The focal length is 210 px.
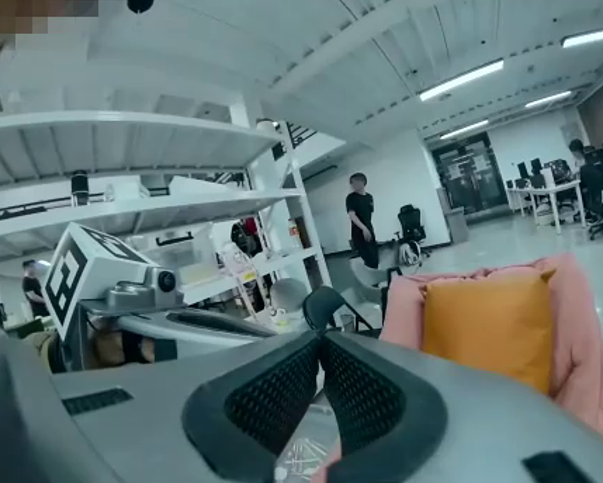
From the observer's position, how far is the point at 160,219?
103.3 cm

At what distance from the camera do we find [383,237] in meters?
4.733

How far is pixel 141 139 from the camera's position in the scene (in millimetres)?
912

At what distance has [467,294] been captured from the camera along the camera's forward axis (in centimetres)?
46.9

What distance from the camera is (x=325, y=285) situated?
1.476m

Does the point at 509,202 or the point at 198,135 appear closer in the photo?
the point at 198,135

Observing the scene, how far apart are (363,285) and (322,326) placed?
22.14 inches

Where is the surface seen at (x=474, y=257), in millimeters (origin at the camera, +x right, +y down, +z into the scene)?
(2808, 310, 2826)

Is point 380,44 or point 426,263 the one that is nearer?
point 380,44

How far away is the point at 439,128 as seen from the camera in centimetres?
408.9

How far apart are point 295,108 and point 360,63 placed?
38.88 inches

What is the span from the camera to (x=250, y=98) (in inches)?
71.75

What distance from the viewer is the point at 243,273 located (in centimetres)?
105.6

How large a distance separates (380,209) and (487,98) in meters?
3.563

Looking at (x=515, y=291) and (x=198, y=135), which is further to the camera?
(x=198, y=135)

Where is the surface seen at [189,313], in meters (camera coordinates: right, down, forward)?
(-0.084, 0.054, 0.147)

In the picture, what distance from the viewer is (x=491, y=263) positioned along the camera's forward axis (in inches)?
93.71

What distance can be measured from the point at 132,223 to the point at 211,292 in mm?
552

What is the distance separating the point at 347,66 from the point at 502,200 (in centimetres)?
518.1

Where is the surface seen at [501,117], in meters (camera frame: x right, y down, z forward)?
(4.830, -3.000, 3.355)

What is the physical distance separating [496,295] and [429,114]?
4708 millimetres

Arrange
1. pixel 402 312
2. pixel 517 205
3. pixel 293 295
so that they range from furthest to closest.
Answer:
1. pixel 517 205
2. pixel 293 295
3. pixel 402 312

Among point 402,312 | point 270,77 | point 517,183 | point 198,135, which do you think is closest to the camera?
point 402,312
